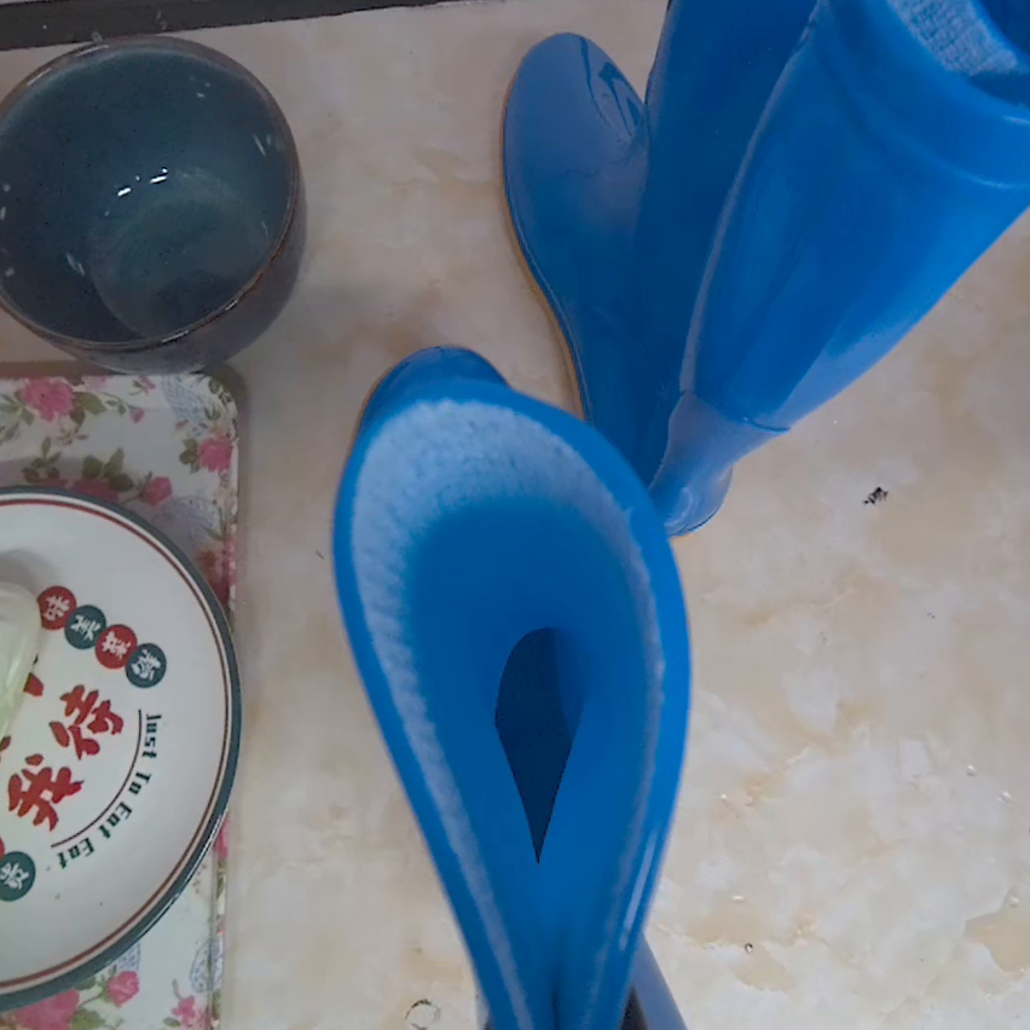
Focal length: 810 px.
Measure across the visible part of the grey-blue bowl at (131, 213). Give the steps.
True size ≈ 14.1 cm
Opposite edges: (118, 43), (145, 371)
Apparent size = √((145 - 118)² + (371 - 43)²) = 329 px
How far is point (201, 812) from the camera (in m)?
0.341
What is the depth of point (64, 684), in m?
0.356
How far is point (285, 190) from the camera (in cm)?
35.3
